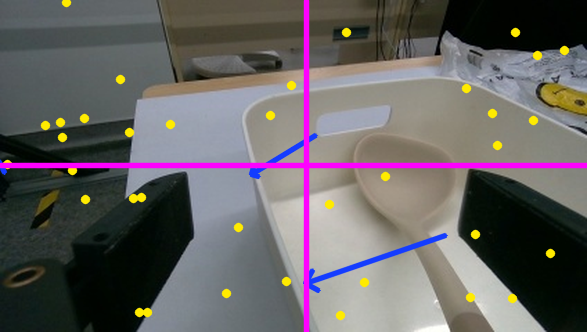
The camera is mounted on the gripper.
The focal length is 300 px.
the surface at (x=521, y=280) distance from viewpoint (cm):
7.5
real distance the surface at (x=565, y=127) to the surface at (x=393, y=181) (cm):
11.9
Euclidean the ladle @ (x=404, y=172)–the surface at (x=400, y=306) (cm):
11.5
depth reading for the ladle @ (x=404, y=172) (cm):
26.4
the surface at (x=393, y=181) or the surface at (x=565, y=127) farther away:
surface at (x=393, y=181)
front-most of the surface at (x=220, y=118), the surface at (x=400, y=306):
surface at (x=400, y=306)
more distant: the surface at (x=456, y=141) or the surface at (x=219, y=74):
surface at (x=219, y=74)
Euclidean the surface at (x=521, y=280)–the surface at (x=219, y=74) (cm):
184.6
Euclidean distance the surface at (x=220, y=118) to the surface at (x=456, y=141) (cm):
26.3
